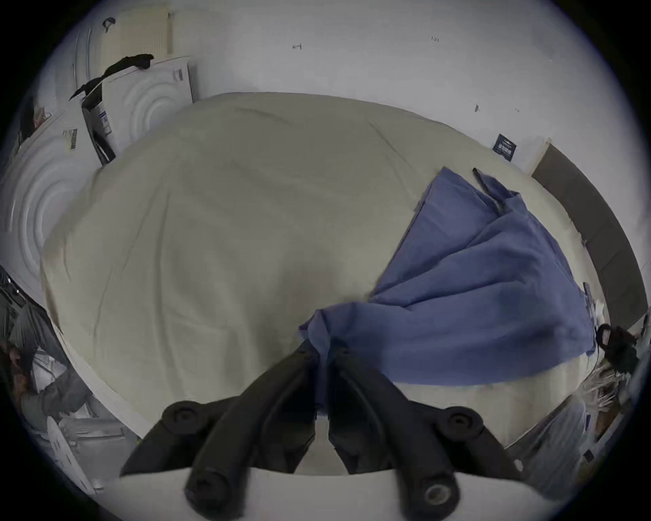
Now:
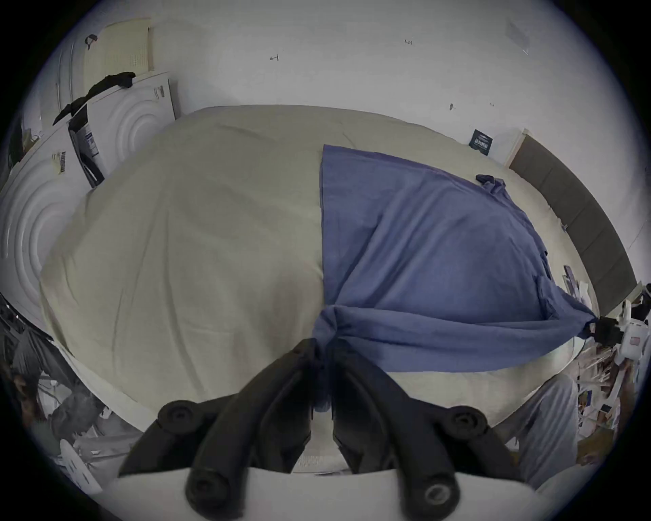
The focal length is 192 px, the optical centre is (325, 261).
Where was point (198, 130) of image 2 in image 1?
[216, 113]
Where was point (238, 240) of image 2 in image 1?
[243, 221]
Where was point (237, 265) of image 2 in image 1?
[239, 248]
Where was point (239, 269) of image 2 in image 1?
[241, 253]
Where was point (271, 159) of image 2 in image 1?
[289, 141]
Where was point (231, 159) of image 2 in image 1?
[246, 139]
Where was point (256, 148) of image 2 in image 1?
[274, 130]
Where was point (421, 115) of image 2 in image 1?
[446, 116]
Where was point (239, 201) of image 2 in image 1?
[250, 180]
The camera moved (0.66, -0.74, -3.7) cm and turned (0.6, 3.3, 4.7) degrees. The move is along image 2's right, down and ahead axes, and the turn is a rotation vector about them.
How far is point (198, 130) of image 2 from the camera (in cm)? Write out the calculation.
In image 1: (216, 113)
Lens distortion: too large to triangulate
Estimated depth ≈ 46.8 cm
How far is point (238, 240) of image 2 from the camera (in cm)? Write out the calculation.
In image 1: (243, 221)
Lens distortion: small
Corrected for the turn = (243, 221) rotated by (-0.6, -3.3, -4.7) degrees = (227, 230)
Parallax in x = 227 - 238 = -11 px
Pixels from centre = 227 - 325 = -98 px
Depth = (focal length × move right - pixels from centre × move ahead) / parallax = (192 × 0.66 - (-98) × (-3.7)) / (-11) = (126.72 - 362.6) / (-11) = -235.88 / (-11) = 21.4 cm
